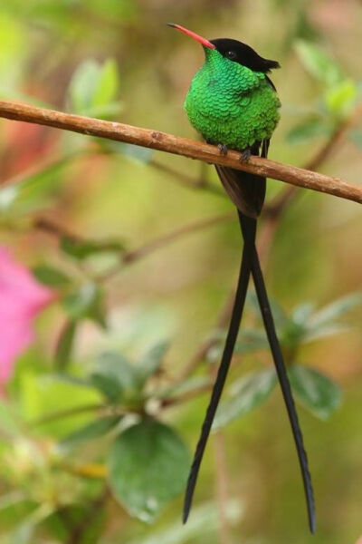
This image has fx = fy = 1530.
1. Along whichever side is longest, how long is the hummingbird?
Somewhere around 8.2 inches.
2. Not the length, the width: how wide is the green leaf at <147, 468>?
Close to 1.5 inches.
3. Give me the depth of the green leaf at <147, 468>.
Close to 28.5 inches.
